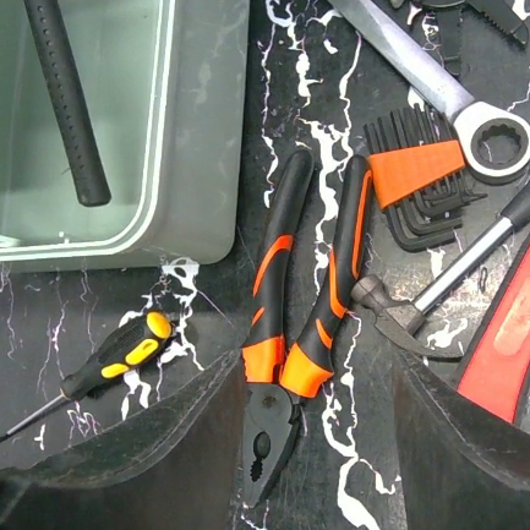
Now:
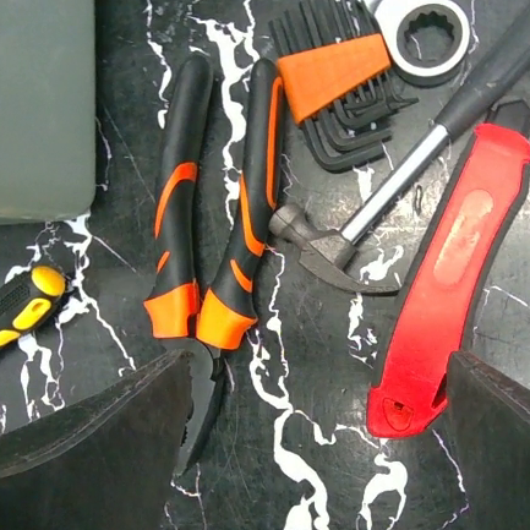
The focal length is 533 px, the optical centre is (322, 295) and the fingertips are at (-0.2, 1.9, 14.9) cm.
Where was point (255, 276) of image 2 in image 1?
[334, 335]
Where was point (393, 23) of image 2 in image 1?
[468, 132]
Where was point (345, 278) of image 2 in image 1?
[415, 343]
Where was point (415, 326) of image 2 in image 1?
[475, 390]
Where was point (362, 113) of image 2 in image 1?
[438, 203]
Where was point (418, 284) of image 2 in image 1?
[479, 353]
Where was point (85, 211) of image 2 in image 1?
[198, 268]
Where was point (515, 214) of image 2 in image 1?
out of view
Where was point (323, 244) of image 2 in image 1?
[397, 311]
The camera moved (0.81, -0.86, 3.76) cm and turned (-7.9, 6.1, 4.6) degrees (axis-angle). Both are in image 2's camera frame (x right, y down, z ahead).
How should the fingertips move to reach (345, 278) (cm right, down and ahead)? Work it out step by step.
In image 1: (415, 343)
Lens distortion: small
Without the rotation = (415, 343) rotated by (7.9, -6.1, -4.6) degrees = (358, 264)
Shift in y = 264 - 278 = -14 px
Pixels from centre = 264 - 295 = -31 px
Depth = (focal length * move down - pixels from centre * move ahead) / shift = (533 * (-0.86) - (-31) * 3.76) / (-14) = (-458.38 - (-116.56)) / (-14) = -341.82 / (-14) = 24.4 cm
Right of the camera = (x - centre x) * depth / focal length = (345 - 322) * 24.4 / 533 = 1.1 cm
Down from the camera = (y - centre y) * depth / focal length = (278 - 295) * 24.4 / 533 = -0.8 cm
From the fingertips = (right, down, depth) - fingertips = (1.1, -0.8, 24.4) - (-0.2, 1.9, 14.9) = (1.3, -2.7, 9.5) cm
Between the fingers? no
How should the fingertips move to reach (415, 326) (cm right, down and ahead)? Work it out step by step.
In image 1: (475, 390)
Lens distortion: small
Without the rotation = (475, 390) rotated by (7.9, -6.1, -4.6) degrees = (417, 304)
Shift in y = 304 - 326 = -22 px
Pixels from centre = 304 - 295 = 9 px
Depth = (focal length * move down - pixels from centre * move ahead) / shift = (533 * (-0.86) - 9 * 3.76) / (-22) = (-458.38 - 33.84) / (-22) = -492.22 / (-22) = 22.4 cm
Right of the camera = (x - centre x) * depth / focal length = (415 - 322) * 22.4 / 533 = 3.9 cm
Down from the camera = (y - centre y) * depth / focal length = (326 - 295) * 22.4 / 533 = 1.3 cm
From the fingertips = (right, down, depth) - fingertips = (3.9, 1.3, 22.4) - (-0.2, 1.9, 14.9) = (4.1, -0.6, 7.5) cm
Between the fingers? no
